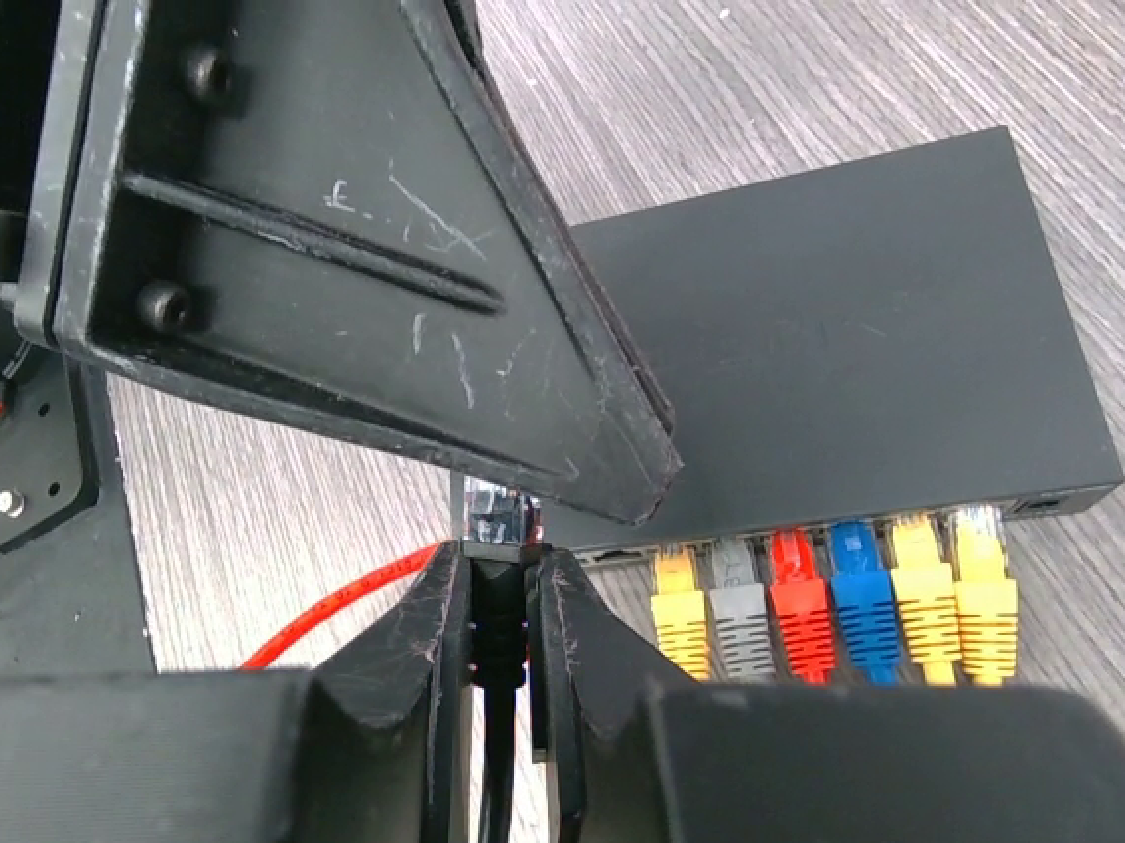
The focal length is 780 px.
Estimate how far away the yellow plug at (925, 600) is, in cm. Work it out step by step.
Actual size ≈ 1.3 cm
Opposite edges: (897, 606), (955, 595)
Size in pixels = √((955 − 897)² + (606 − 595)²) = 59 px
Depth = focal length × actual size ÷ size in pixels = 780 × 1.3 ÷ 59 = 17.2 cm
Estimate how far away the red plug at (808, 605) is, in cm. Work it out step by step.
Actual size ≈ 1.2 cm
Opposite edges: (776, 610), (827, 603)
Size in pixels = √((827 − 776)² + (610 − 603)²) = 51 px
Depth = focal length × actual size ÷ size in pixels = 780 × 1.2 ÷ 51 = 18.4 cm
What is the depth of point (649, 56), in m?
0.277
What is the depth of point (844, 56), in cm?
24.9
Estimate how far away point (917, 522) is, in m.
0.184
